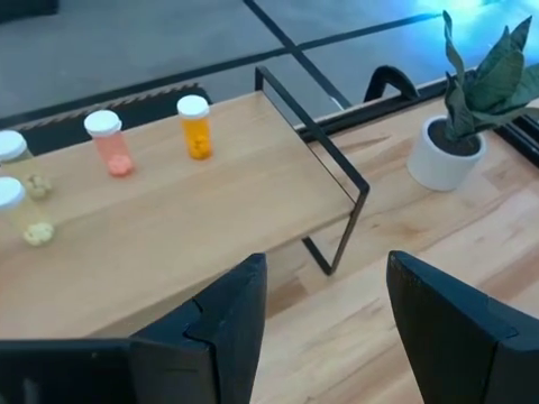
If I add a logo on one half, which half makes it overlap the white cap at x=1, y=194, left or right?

left

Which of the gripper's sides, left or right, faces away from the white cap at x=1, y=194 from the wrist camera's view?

right

